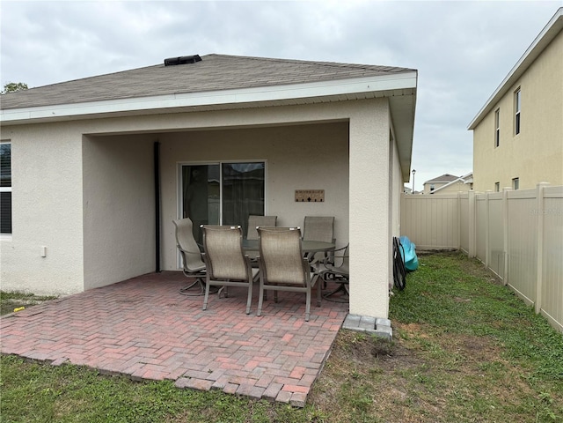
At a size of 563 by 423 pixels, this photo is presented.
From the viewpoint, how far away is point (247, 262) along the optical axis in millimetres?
4672

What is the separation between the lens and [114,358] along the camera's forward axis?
131 inches

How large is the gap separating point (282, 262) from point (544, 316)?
3.42m

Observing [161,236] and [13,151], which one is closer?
[13,151]

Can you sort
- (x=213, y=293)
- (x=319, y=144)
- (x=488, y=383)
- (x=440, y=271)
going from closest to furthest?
(x=488, y=383)
(x=213, y=293)
(x=319, y=144)
(x=440, y=271)

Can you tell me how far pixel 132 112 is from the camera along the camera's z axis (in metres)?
5.18

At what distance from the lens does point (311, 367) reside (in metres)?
3.13

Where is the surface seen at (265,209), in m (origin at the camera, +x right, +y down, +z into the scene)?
(-0.31, -0.04, 7.08)

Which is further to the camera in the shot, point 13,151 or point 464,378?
point 13,151

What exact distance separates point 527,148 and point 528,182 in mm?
999

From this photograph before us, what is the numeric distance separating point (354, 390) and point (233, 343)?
4.28 ft

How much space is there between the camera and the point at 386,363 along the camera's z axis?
3.49 m

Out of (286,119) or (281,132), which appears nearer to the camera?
(286,119)

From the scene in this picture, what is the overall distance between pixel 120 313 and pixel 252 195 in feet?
10.8

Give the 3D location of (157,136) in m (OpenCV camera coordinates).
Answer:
(-2.50, -1.51, 7.50)

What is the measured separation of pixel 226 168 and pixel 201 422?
17.6ft

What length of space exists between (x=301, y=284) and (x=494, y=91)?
501 inches

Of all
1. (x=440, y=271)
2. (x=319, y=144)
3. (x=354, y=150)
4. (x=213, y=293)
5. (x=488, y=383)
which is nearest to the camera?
(x=488, y=383)

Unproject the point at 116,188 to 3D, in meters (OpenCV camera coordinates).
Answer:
(-2.85, -0.40, 6.43)

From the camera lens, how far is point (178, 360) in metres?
3.27

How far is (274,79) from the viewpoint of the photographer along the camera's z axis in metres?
4.71

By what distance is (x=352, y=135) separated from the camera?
14.5 feet

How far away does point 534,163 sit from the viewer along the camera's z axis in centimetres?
1018
